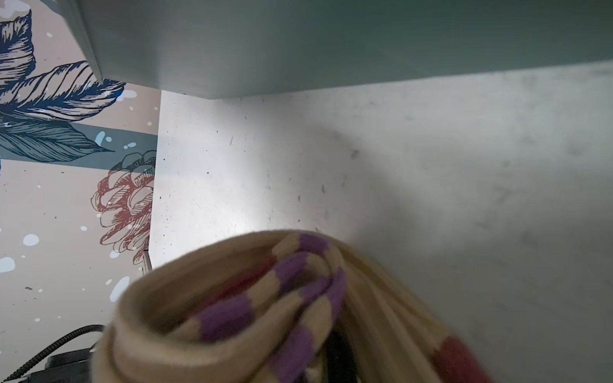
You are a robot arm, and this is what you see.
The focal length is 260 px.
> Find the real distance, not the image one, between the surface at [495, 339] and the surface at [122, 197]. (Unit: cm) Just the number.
72.3
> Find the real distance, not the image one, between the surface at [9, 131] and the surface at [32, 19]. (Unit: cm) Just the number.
19.3
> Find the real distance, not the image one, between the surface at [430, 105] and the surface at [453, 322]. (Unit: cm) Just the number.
5.7
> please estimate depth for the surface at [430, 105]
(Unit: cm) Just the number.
7.4
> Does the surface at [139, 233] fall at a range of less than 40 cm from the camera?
no
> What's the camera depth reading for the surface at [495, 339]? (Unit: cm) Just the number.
6.1
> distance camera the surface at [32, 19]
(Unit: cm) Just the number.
48.1
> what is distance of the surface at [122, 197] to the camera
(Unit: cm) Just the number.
61.1
